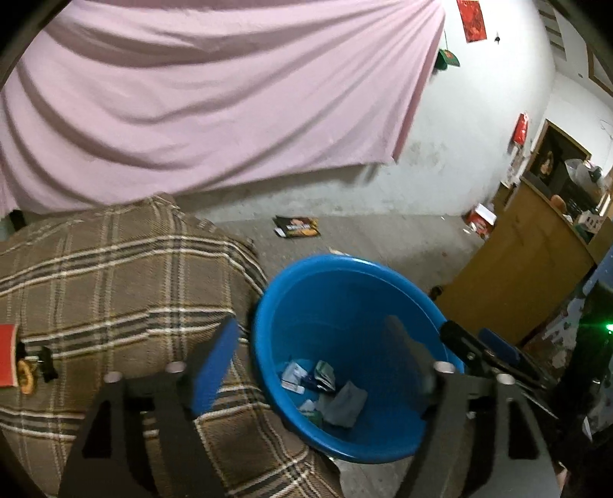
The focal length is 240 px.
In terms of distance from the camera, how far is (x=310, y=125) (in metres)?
0.786

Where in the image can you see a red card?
(8, 356)

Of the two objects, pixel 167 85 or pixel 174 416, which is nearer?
pixel 174 416

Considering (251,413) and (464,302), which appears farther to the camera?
(464,302)

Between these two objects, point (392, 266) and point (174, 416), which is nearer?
point (174, 416)

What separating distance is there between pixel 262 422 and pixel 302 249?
3.043 feet

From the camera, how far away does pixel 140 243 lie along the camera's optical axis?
0.532ft

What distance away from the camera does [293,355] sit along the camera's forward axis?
45.2 cm

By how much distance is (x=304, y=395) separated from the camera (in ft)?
1.341

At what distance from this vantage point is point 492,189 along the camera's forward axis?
2.158 meters

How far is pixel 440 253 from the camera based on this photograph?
4.596 feet

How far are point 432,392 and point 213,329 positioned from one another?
14.8cm

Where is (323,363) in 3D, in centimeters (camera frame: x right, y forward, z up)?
(3.3, 47.0, -22.6)

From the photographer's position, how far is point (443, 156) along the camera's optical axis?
1355 mm

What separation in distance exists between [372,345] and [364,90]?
920 mm

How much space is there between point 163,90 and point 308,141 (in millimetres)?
572

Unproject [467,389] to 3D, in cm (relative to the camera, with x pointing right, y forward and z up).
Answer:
(5.8, 6.1, -4.8)

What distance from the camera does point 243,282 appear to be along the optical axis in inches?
8.84
